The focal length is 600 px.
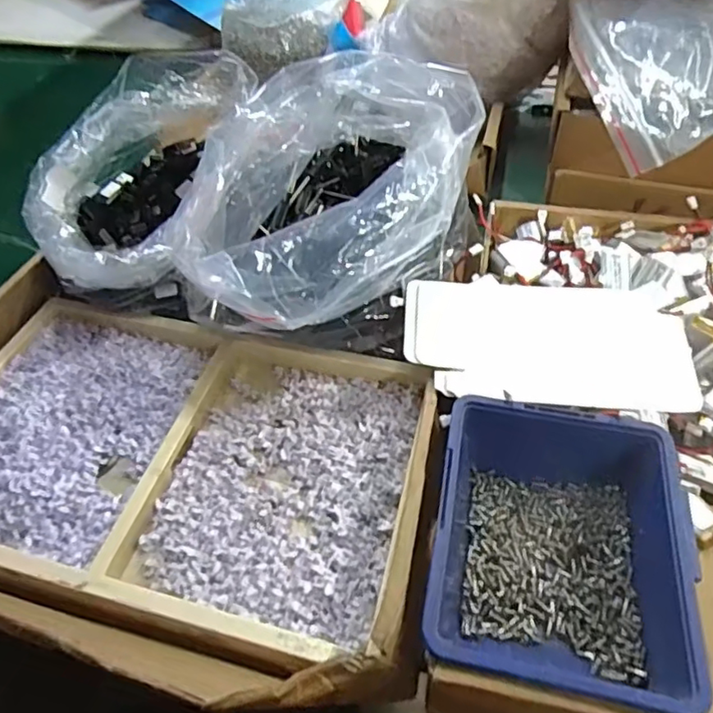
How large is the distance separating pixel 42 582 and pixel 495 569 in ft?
0.815

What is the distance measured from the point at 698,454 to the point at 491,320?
0.506 ft

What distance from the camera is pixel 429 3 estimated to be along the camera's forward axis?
60.0 centimetres

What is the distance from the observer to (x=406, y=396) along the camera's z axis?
433mm

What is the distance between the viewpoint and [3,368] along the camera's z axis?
45.1cm

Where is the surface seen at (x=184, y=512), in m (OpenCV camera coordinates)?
(-0.105, 0.092, 0.385)

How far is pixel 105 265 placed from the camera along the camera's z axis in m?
0.419

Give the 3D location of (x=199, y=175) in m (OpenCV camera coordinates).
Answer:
(-0.112, -0.131, 0.416)

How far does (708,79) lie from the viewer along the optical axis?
44.0 cm

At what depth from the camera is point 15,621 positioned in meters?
0.335

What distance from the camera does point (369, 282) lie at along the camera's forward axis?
0.391 meters

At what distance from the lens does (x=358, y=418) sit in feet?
1.377

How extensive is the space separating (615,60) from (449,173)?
0.192 m

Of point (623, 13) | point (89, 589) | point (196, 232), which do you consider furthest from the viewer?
point (623, 13)

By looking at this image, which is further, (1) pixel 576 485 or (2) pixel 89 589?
(1) pixel 576 485

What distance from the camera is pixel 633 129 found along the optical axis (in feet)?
1.424

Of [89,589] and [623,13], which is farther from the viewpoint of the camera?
[623,13]

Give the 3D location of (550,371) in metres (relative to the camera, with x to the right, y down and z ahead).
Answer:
(0.127, 0.008, 0.399)

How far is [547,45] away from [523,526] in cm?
47.6

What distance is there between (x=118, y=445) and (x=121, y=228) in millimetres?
209

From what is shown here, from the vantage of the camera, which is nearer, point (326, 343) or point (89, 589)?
point (89, 589)

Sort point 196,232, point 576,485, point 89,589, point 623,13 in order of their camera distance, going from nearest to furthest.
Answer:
1. point 89,589
2. point 576,485
3. point 196,232
4. point 623,13

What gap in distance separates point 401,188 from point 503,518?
0.705ft
